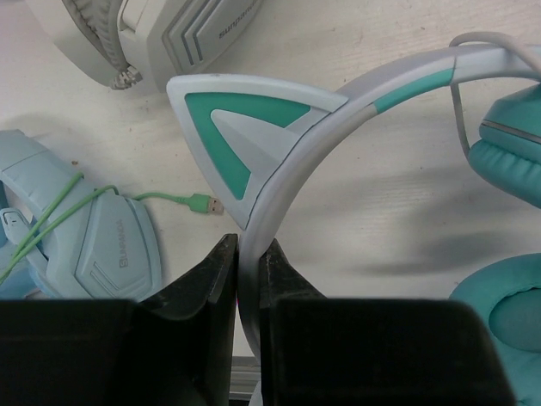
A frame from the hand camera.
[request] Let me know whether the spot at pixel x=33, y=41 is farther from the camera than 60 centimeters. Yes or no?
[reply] No
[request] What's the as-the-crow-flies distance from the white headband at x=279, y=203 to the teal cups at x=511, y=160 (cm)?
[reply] 8.0 centimeters
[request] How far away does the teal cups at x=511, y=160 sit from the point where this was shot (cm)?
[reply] 11.5 centimeters
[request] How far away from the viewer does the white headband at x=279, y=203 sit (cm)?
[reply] 11.3 centimeters
